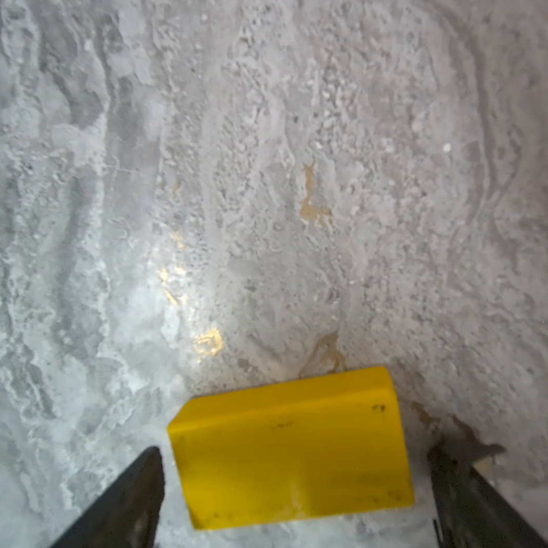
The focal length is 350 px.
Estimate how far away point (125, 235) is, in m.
0.098
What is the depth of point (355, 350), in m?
0.094
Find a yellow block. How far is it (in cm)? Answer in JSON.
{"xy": [284, 451], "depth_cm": 8.5}
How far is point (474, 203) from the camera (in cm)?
8.6
